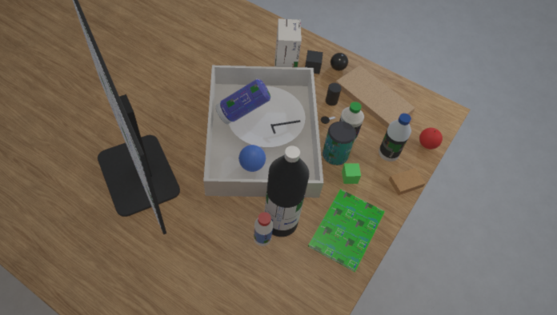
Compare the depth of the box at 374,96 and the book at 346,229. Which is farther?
the box
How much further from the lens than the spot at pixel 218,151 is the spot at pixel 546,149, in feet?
approx. 2.8 feet
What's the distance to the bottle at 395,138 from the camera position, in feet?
approx. 4.1 feet
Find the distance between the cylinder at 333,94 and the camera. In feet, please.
approx. 4.6 feet
